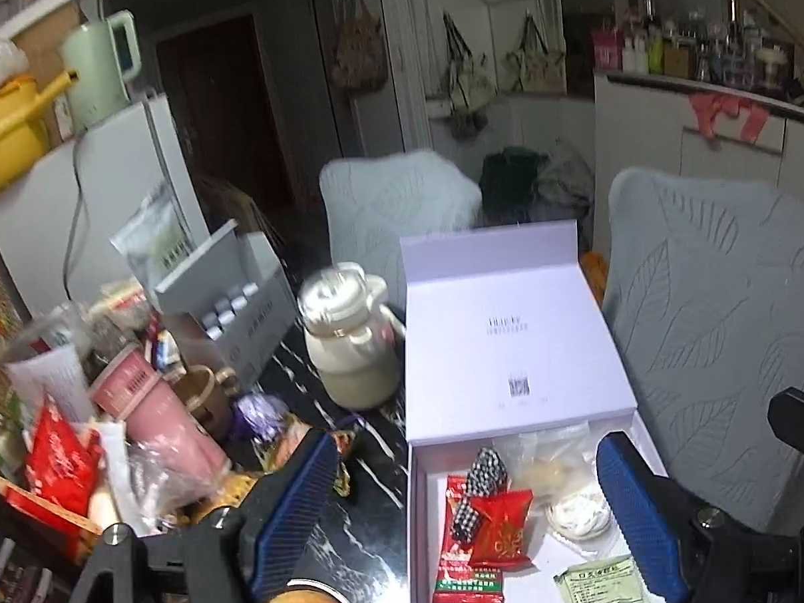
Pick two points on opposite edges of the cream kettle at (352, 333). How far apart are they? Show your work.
True size ≈ 16.8 cm
Edges: (328, 267), (379, 405)
Apparent size = √((379 - 328)² + (405 - 267)²) = 147 px
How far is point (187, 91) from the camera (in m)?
2.430
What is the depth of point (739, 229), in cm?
45.8
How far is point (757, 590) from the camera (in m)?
0.054
